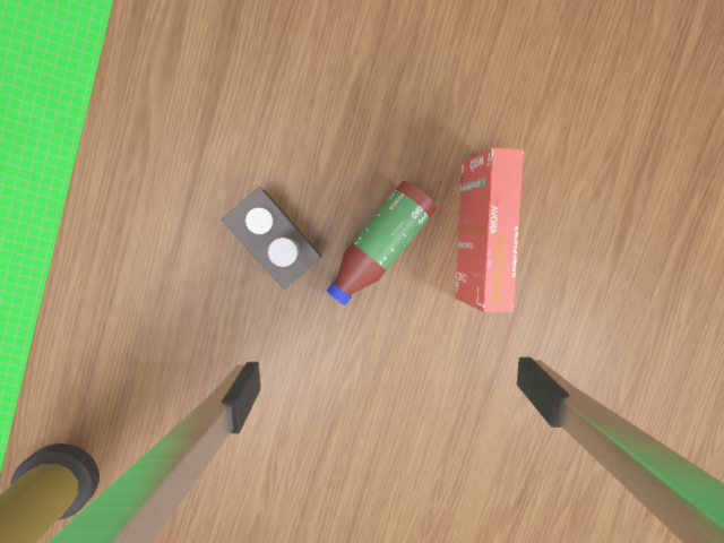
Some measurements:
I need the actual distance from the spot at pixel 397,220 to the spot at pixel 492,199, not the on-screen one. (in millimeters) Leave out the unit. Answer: 105
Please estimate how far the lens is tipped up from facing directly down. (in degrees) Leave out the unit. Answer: 9
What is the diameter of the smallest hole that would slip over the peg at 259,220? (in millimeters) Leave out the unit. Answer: 28
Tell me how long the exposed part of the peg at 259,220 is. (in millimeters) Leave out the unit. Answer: 7
